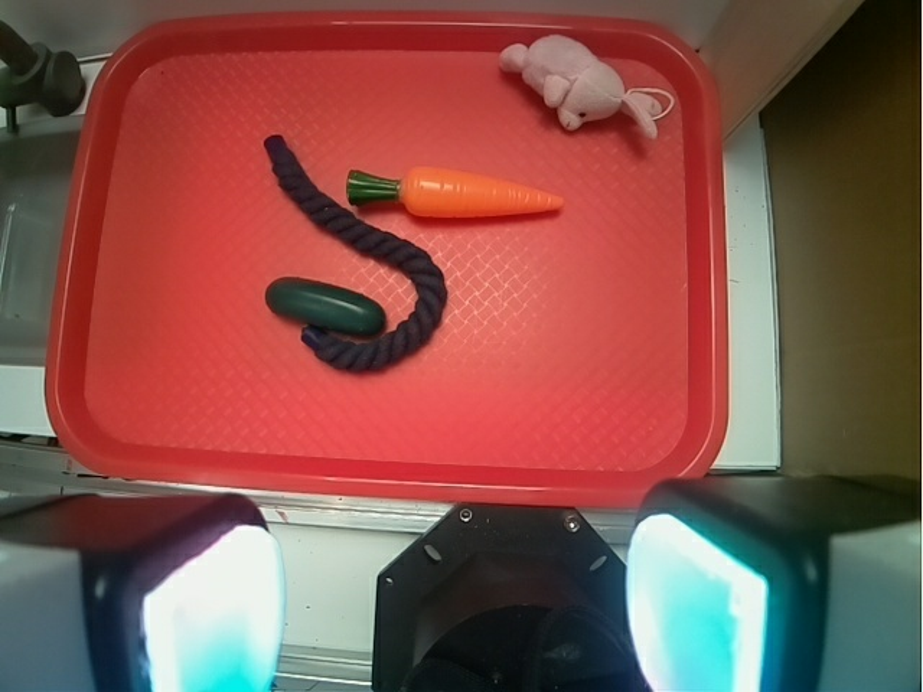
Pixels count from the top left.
Prompt: how long the plastic pickle seen at column 325, row 307 is (inches)? No need to be exact. Tell me briefly.
Response: Best guess, 3 in.

Prompt: What depth does the camera see the red tray seen at column 606, row 402 at (inches)? No need to be exact. Answer in a sentence.
Response: It's 11 in away.

Prompt: Give your best guess for how wide the plastic pickle seen at column 325, row 307 is. I need it in inches. No need to be exact. Tell me briefly.
Response: Approximately 1 in.

Prompt: What's the distance from my viewpoint to the plastic pickle seen at column 325, row 307 (inches)? No need to be exact. Answer in a sentence.
Response: The depth is 11 in.

